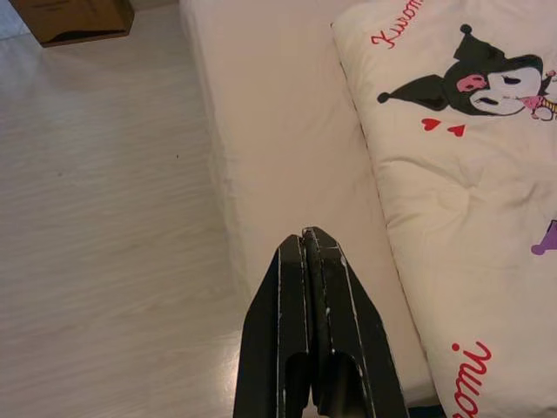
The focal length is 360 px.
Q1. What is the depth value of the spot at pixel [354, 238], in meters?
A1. 0.512 meters.

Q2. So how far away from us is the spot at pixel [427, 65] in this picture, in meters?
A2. 0.547 meters.

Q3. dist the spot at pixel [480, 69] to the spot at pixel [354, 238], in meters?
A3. 0.322 meters.

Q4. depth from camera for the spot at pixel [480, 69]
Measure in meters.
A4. 0.530 meters.

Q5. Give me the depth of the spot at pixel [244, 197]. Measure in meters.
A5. 0.578 meters.

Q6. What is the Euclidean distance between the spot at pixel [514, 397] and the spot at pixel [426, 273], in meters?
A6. 0.140 meters.

